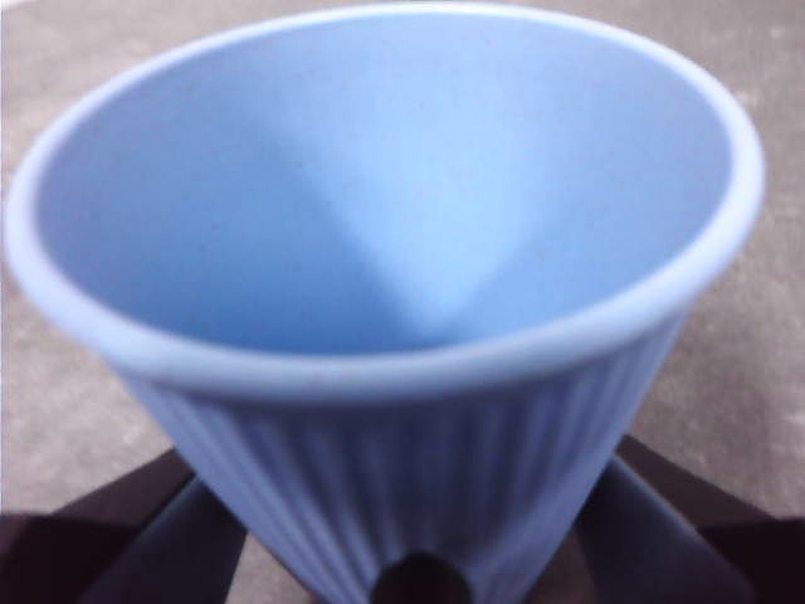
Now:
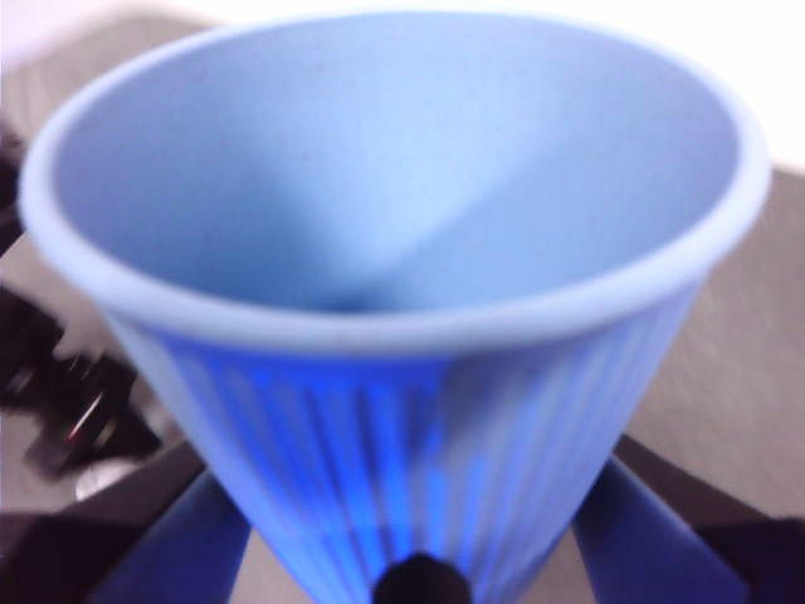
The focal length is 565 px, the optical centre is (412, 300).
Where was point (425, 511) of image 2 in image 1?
moved
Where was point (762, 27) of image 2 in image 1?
out of view
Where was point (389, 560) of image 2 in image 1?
moved
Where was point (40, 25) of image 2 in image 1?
out of view
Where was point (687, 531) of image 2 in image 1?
on the gripper
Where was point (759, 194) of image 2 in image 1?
moved
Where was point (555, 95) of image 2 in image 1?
out of view
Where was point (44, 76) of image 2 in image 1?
out of view
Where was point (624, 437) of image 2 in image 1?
on the gripper
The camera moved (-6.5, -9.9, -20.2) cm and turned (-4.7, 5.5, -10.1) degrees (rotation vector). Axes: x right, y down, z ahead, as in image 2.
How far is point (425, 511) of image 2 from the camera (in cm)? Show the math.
In image 1: it moved, so can't triangulate
Depth ≈ 6.9 cm
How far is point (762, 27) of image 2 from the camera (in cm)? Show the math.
In image 1: out of view, so can't triangulate
Depth ≈ 54.7 cm
